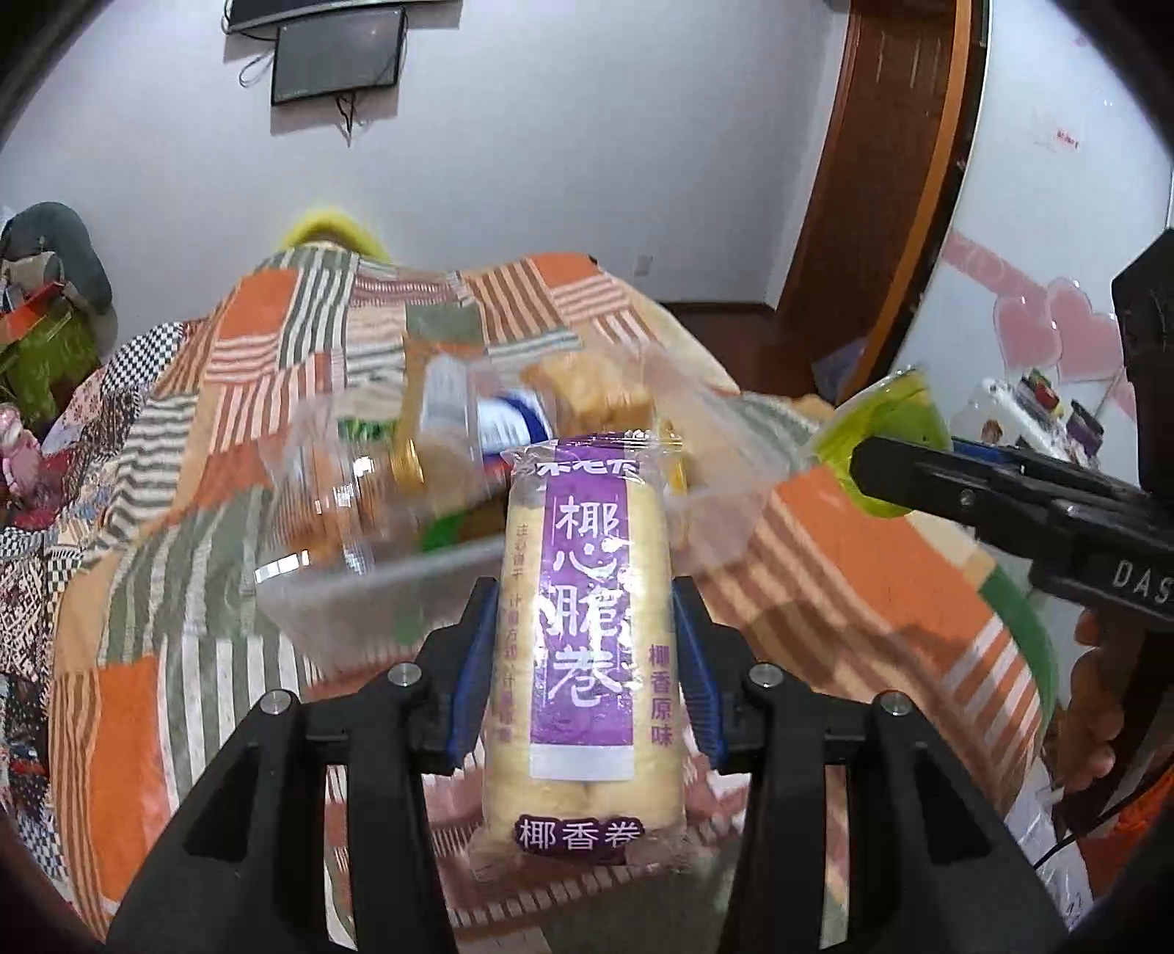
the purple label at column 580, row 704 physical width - 0.8 inches.
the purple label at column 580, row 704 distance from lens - 3.4 inches.
